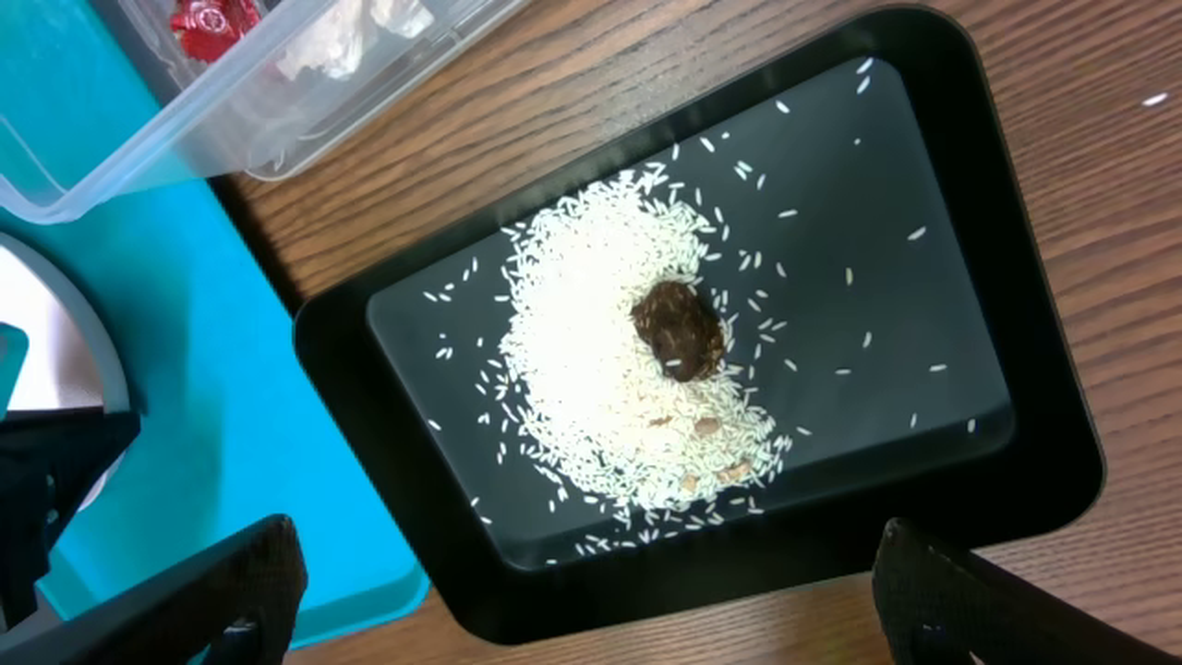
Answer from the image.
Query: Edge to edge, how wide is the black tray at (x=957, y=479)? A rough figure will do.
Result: 0.27 meters
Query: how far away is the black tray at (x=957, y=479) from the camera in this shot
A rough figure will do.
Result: 0.24 meters
